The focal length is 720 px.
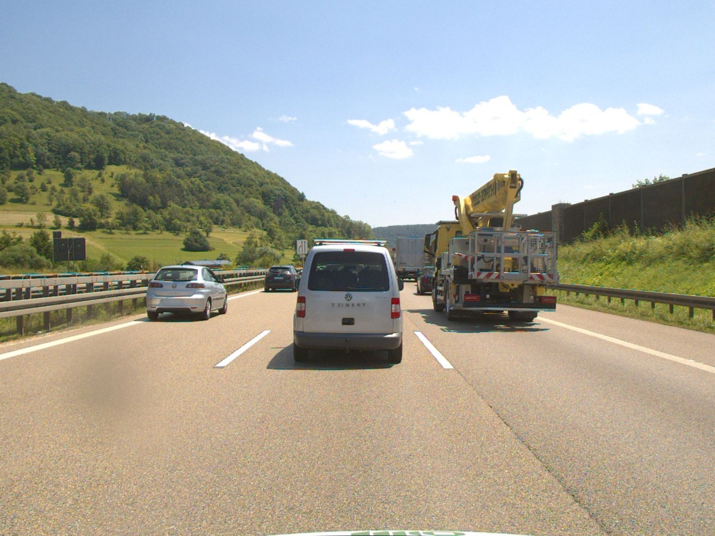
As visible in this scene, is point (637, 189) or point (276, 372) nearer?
point (276, 372)

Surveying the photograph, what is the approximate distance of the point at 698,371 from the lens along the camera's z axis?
10.4 m

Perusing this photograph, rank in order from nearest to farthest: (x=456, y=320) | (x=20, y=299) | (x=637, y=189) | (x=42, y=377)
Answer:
(x=42, y=377) < (x=20, y=299) < (x=456, y=320) < (x=637, y=189)

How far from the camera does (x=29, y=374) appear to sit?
9941 millimetres

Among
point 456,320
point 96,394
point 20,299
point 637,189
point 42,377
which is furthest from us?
point 637,189

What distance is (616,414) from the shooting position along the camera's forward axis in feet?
24.4

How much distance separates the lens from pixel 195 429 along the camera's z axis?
672 cm

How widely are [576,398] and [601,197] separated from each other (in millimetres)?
41214

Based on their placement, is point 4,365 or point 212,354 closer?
point 4,365

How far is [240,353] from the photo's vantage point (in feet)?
40.8

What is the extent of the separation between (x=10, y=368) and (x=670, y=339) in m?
12.6

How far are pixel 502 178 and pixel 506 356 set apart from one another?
23.2ft

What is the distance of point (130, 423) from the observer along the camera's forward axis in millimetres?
6923

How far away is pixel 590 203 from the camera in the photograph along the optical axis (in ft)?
162

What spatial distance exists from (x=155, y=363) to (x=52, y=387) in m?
2.25

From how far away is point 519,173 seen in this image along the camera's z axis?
18.0m

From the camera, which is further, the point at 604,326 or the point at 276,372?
the point at 604,326

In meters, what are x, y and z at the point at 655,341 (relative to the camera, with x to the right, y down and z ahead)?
(6.13, 1.43, 14.74)

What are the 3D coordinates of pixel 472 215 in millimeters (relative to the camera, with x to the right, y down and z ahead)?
(3642, -1572, 22836)

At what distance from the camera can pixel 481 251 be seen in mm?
19536

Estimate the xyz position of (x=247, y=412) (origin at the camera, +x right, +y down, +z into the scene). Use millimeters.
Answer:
(-1143, 1425, 7512)

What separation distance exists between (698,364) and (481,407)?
17.3 ft

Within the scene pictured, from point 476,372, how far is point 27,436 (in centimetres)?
607
